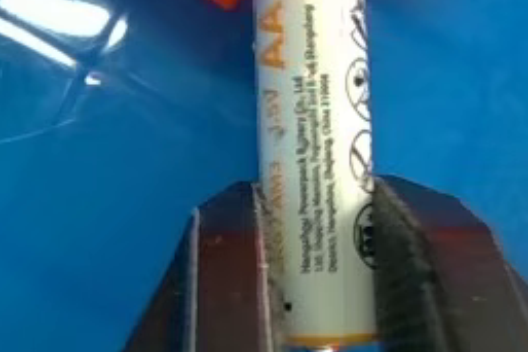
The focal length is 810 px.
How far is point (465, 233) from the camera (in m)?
0.08
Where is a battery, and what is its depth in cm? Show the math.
Position in the image: (311, 5)
Opposite edges: (259, 147), (370, 143)
Size in pixels = √((370 - 259)² + (147 - 143)²) = 111 px
Actual size ≈ 1.3 cm
Depth = focal length × actual size / size in pixels = 810 × 1.3 / 111 = 9.5 cm
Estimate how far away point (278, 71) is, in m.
0.10
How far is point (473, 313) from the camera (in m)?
0.07
